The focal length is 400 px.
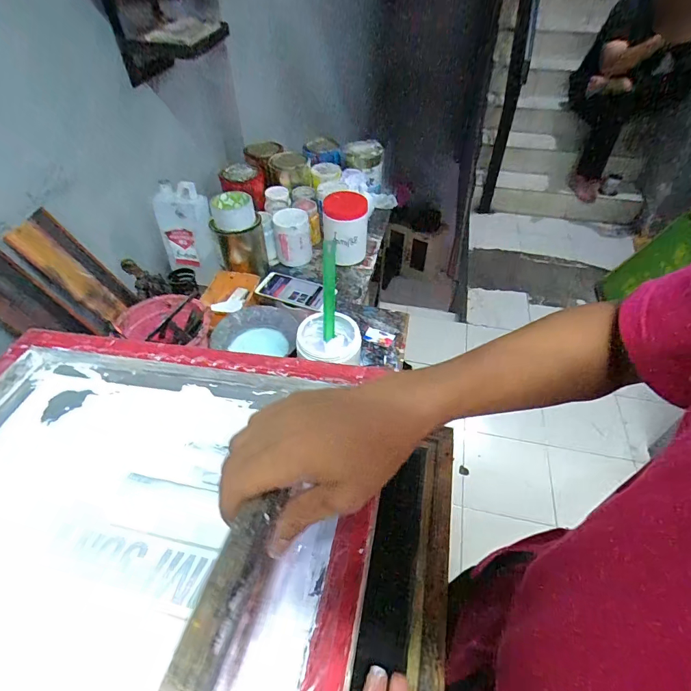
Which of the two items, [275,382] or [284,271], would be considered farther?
[284,271]

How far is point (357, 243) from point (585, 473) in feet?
4.105

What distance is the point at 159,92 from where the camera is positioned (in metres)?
0.986

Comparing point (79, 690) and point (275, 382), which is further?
point (275, 382)

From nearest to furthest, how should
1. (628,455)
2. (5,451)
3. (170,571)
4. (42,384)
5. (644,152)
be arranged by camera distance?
(170,571) → (5,451) → (42,384) → (628,455) → (644,152)

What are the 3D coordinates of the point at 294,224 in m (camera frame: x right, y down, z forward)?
(-0.114, -0.273, 0.909)

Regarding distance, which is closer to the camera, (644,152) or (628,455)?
(628,455)

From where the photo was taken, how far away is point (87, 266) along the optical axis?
2.318 feet

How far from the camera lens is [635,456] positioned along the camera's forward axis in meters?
1.466

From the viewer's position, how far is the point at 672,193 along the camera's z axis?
2159 mm

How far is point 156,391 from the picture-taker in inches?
19.75

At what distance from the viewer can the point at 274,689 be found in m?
0.296

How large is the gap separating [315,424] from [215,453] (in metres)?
0.238

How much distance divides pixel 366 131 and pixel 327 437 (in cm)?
102.9

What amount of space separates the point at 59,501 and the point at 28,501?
0.034 m

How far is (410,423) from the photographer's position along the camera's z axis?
10.10 inches

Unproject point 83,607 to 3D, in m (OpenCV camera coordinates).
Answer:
(-0.223, 0.223, 0.344)

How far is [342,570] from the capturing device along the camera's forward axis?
0.317 metres

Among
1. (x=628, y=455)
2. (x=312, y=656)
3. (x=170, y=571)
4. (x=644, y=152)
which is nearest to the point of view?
(x=312, y=656)

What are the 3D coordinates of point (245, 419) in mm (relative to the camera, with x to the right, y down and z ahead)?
(-115, 85, 464)

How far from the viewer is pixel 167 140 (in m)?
1.150

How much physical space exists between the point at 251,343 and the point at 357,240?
1.185 feet

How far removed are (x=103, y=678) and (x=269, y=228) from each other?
2.642ft
